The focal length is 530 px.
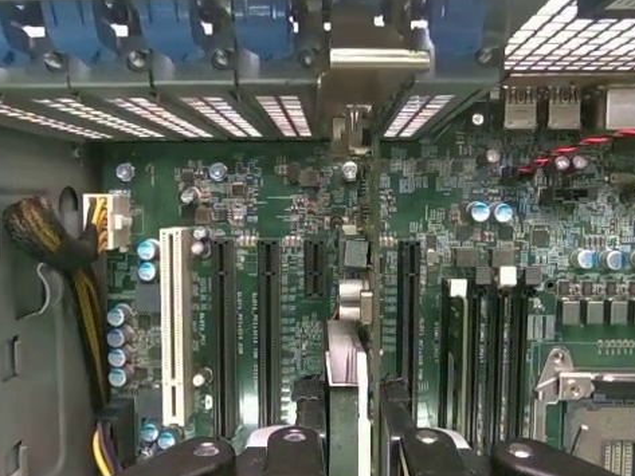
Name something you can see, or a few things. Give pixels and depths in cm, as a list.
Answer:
- gpu (349, 445): 13.5 cm

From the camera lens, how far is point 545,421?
233 mm

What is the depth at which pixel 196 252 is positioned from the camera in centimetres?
22.7

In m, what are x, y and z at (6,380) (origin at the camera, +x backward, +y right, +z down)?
(-0.180, -0.107, 0.049)

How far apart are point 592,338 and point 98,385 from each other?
22.1 centimetres

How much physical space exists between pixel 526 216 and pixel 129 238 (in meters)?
0.175

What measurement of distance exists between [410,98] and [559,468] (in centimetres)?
9.3

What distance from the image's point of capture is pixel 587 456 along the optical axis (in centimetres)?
23.3

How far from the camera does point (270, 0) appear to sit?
10.8 cm

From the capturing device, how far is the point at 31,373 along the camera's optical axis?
195mm

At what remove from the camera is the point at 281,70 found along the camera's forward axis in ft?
0.409

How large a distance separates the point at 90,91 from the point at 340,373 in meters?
0.096

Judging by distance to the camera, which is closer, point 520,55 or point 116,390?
point 520,55

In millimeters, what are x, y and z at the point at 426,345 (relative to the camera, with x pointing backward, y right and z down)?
(-234, 48, 48)

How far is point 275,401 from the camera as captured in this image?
237 millimetres

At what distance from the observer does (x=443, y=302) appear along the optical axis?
232 mm

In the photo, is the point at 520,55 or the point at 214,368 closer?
the point at 520,55

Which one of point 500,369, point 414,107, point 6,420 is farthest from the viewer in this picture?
point 500,369
